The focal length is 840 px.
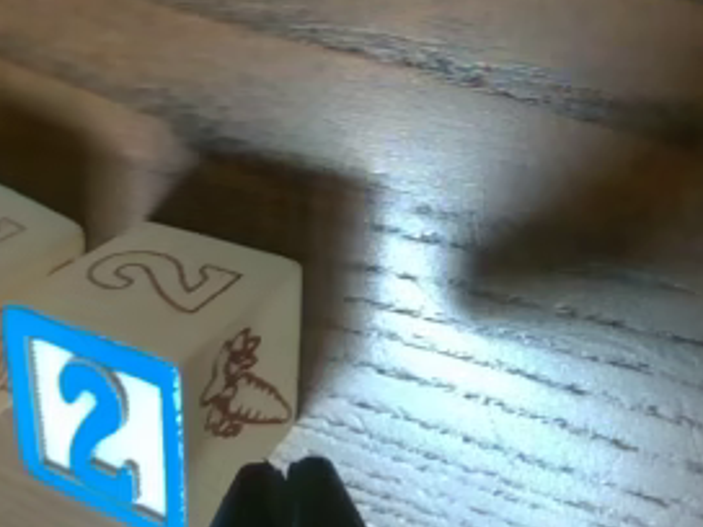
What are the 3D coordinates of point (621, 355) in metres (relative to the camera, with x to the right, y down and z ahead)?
(0.032, 0.011, 0.104)

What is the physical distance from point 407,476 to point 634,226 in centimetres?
5.2

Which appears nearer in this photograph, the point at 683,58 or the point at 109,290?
the point at 683,58

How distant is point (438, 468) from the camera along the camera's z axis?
0.406 feet

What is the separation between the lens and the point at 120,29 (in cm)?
11.7

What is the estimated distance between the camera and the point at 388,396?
122mm

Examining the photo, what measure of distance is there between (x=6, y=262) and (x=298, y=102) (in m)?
0.052

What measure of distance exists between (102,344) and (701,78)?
0.072m

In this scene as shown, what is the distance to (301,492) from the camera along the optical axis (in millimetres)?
86

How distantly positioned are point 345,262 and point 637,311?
3.8 cm

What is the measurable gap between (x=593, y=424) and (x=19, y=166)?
98 mm

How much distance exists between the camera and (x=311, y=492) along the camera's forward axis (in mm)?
86

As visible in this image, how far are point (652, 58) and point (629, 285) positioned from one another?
26 millimetres

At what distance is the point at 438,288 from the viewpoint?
111 mm

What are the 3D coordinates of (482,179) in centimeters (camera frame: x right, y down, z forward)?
(1.5, -1.0, 10.3)

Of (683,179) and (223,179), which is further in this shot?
(223,179)

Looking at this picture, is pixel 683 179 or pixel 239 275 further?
pixel 239 275

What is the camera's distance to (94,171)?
130mm

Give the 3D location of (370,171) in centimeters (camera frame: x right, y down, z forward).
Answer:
(0.2, -1.2, 10.9)

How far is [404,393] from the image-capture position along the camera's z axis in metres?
0.121

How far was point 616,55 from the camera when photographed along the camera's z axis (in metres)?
0.090
